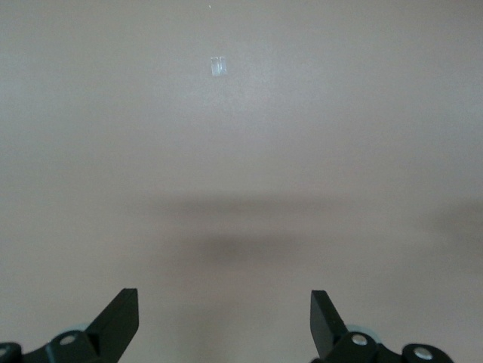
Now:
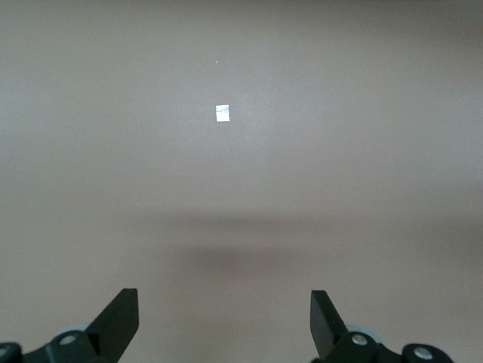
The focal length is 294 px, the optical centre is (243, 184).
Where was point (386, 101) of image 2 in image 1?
[403, 47]
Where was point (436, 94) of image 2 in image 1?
[462, 36]
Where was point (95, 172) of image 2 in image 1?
[82, 136]
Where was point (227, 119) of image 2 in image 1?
[224, 72]
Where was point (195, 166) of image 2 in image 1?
[190, 127]
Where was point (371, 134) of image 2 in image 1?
[385, 86]
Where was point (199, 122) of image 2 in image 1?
[193, 77]
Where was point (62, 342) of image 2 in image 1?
on the gripper
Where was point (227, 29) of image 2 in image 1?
out of view
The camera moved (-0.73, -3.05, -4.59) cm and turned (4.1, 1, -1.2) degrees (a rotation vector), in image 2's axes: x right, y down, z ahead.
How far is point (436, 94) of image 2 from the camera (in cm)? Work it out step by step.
Same point in image 1: (462, 36)
Lens distortion: small
Corrected for the turn = (462, 36) rotated by (-4.1, -1, 1.2) degrees = (450, 67)
Disparity in y = 67 − 94 = -27 px
Pixels from centre = 67 − 184 = -117 px
Depth = (focal length × move down − pixels from centre × move ahead) / disparity = (294 × (-3.05) − (-117) × (-4.59)) / (-27) = (-896.7 − 537.03) / (-27) = -1433.73 / (-27) = 53.1 cm
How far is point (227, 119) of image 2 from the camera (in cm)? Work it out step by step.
Same point in image 1: (224, 72)
Lens distortion: small
Corrected for the turn = (224, 72) rotated by (-4.1, -1, 1.2) degrees = (221, 95)
Disparity in y = 95 − 119 = -24 px
Pixels from centre = 95 − 184 = -89 px
Depth = (focal length × move down − pixels from centre × move ahead) / disparity = (294 × (-3.05) − (-89) × (-4.59)) / (-24) = (-896.7 − 408.51) / (-24) = -1305.21 / (-24) = 54.4 cm
